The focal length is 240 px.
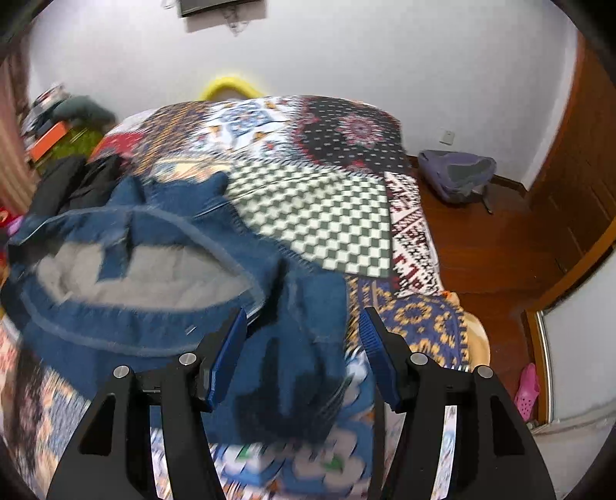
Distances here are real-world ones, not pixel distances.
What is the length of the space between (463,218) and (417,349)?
1.14 metres

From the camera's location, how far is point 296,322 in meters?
0.19

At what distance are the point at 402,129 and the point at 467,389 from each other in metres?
1.37

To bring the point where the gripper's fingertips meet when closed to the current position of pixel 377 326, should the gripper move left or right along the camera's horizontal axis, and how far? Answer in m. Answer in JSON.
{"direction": "right", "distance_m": 0.031}

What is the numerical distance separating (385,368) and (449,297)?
0.22 m

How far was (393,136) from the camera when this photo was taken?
0.44 meters

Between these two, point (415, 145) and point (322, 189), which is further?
point (415, 145)

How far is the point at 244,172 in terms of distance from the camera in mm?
373

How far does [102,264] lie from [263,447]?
242 mm

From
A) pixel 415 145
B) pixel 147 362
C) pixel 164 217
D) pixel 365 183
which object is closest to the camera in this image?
pixel 147 362

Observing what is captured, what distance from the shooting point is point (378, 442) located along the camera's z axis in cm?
11.8

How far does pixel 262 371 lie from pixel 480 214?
54.04 inches

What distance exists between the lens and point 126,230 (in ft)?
0.72

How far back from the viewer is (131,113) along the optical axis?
0.99m

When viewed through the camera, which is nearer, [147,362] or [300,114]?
[147,362]

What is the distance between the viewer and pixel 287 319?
0.19 meters

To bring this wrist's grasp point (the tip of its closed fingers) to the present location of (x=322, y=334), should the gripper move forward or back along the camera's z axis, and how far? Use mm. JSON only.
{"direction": "forward", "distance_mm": 58}

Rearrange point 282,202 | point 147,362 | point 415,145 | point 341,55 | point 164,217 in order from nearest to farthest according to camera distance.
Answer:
point 147,362, point 164,217, point 282,202, point 341,55, point 415,145

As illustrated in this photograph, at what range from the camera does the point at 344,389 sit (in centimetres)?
15.6

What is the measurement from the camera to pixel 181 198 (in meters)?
0.26

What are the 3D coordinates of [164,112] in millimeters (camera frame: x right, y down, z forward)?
(-350, -365, 453)

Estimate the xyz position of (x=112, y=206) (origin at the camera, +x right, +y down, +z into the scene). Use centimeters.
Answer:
(-24.9, -6.4, 23.5)

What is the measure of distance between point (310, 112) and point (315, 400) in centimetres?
49.5

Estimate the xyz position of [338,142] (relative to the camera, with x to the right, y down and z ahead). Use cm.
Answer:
(7.2, -21.5, 41.4)

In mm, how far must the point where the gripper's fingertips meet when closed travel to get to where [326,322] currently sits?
73

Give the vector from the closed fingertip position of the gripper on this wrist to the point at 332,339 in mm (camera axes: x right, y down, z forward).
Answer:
(25, 33, 56)

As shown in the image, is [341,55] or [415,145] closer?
[341,55]
